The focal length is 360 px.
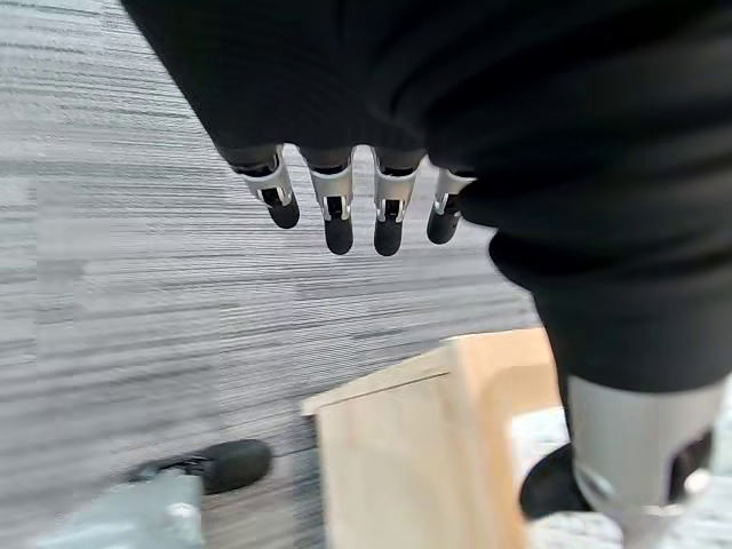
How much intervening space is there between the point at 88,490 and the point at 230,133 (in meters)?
0.573

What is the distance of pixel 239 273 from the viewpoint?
1.910ft

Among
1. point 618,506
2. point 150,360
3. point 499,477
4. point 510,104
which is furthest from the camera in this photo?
point 150,360

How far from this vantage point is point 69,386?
47.5cm

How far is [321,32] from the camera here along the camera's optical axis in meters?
0.053

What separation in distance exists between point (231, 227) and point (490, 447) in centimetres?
53.4

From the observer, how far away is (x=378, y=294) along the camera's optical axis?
25.89 inches

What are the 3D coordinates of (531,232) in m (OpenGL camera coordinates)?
(0.025, 0.010, -0.058)

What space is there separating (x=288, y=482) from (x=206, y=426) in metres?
0.146

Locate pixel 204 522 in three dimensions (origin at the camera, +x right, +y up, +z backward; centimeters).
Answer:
(-22.9, -30.4, -48.0)

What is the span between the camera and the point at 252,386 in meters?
0.547

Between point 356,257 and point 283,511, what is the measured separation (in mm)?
421

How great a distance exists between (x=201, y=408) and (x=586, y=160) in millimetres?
577

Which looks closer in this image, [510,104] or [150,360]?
[510,104]

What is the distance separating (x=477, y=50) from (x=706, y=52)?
2.4 cm

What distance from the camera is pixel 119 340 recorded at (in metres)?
0.508

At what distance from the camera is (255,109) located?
0.233 feet

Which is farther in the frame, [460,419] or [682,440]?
[460,419]

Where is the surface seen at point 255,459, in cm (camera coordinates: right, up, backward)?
(-16.4, -22.5, -49.2)

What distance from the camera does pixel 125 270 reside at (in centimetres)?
53.0

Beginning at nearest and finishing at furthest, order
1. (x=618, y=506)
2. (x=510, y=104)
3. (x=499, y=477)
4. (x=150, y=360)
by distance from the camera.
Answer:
(x=510, y=104)
(x=618, y=506)
(x=499, y=477)
(x=150, y=360)

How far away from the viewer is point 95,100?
1.859 feet

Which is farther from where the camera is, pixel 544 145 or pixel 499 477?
pixel 499 477
